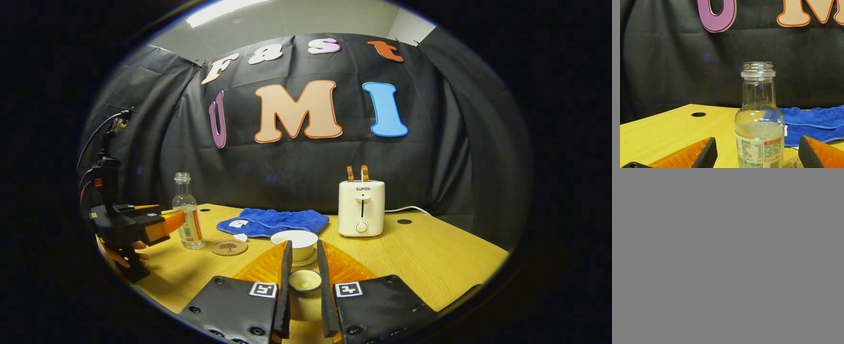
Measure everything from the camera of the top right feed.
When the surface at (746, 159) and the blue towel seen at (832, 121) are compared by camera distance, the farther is the blue towel seen at (832, 121).
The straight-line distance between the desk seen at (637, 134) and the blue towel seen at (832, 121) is 51.9 cm.
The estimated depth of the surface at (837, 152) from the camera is 9.9 cm.
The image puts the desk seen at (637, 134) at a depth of 38.2 cm.
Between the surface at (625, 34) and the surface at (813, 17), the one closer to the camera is the surface at (813, 17).
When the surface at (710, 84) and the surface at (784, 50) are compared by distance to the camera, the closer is the surface at (784, 50).
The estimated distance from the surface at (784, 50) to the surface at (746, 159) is 42.9 cm.
